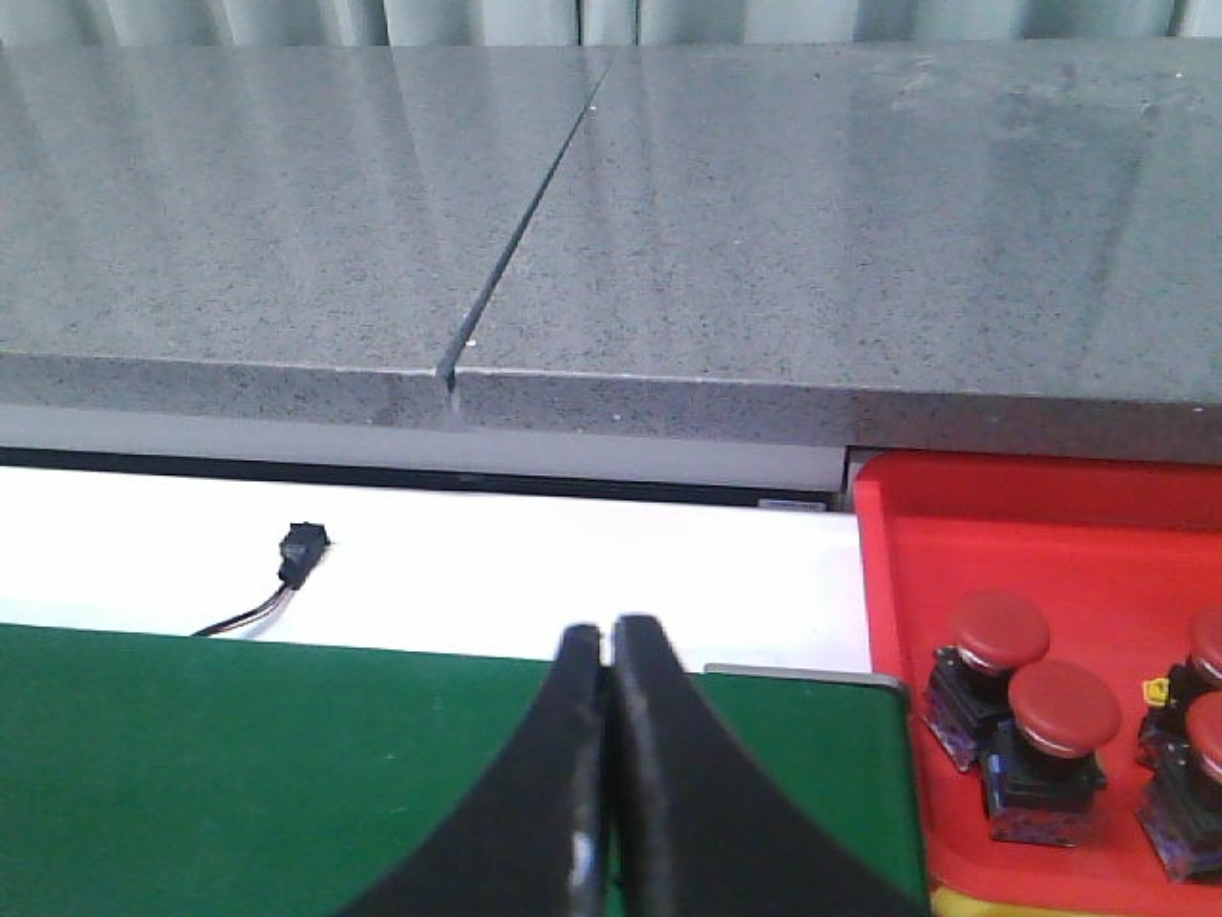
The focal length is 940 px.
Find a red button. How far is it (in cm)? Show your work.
Location: (1066, 711)
Edge pixels: (1016, 723), (1112, 691)
Size in the image = sqrt((1112 - 1016)**2 + (723 - 691)**2) = 101 px
True size ~ 3.9 cm
Depth = focal length * true size / size in the image = 940 * 3.9 / 101 = 36.3 cm
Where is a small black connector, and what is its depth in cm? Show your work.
Location: (302, 545)
Edge pixels: (282, 579), (316, 524)
Size in the image = sqrt((316 - 282)**2 + (579 - 524)**2) = 65 px
True size ~ 3.7 cm
Depth = focal length * true size / size in the image = 940 * 3.7 / 65 = 53.5 cm
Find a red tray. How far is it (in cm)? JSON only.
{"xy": [1110, 543], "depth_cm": 51.3}
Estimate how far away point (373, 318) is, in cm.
56.7
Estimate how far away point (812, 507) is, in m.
0.555
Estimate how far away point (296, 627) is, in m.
0.501
